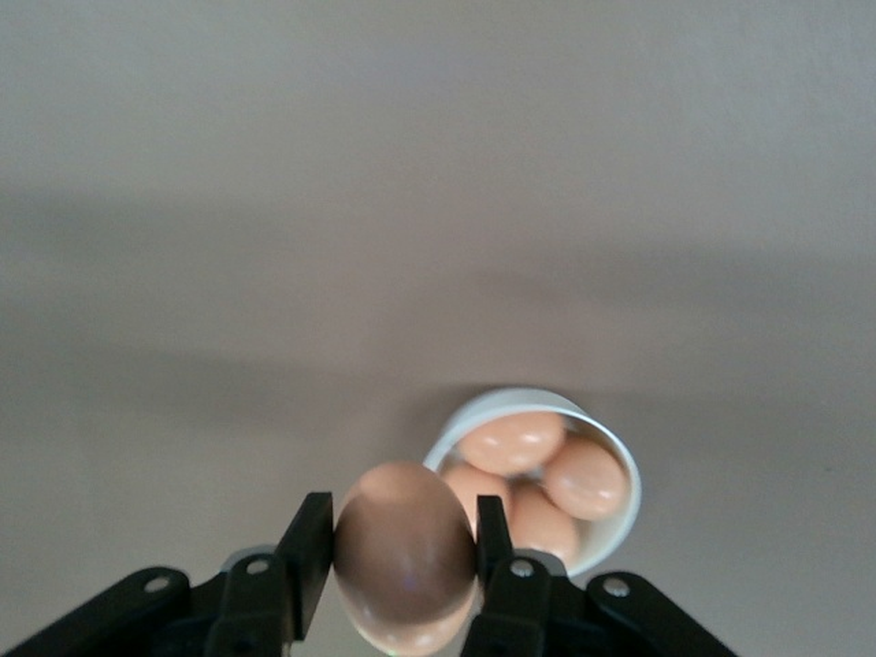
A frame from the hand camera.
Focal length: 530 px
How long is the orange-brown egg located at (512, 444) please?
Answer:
Roughly 5.8 centimetres.
